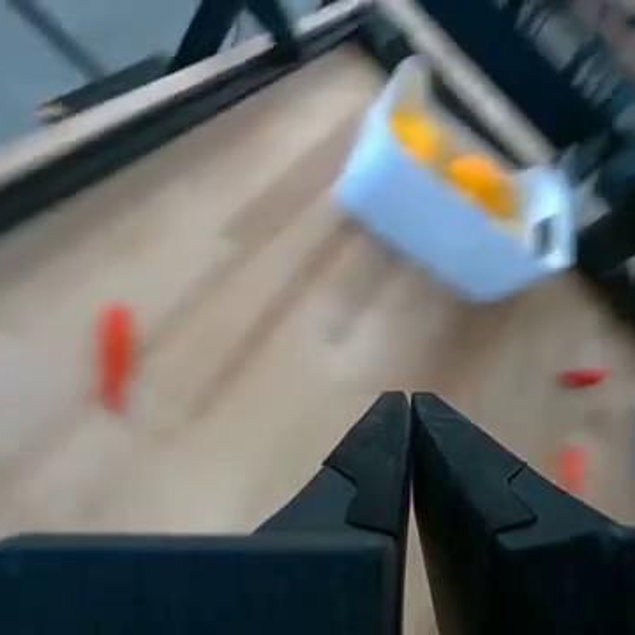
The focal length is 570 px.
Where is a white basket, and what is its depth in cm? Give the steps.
Location: (489, 258)
Opposite edges: (363, 120), (554, 273)
Span in the image = sqrt((554 - 363)^2 + (273 - 120)^2) = 245 px
Physical span: about 19.4 cm
Depth = focal length * physical span / span in the image = 570 * 19.4 / 245 = 45.1 cm
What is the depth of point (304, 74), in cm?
52.0
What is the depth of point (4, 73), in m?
1.322
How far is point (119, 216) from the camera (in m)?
0.344
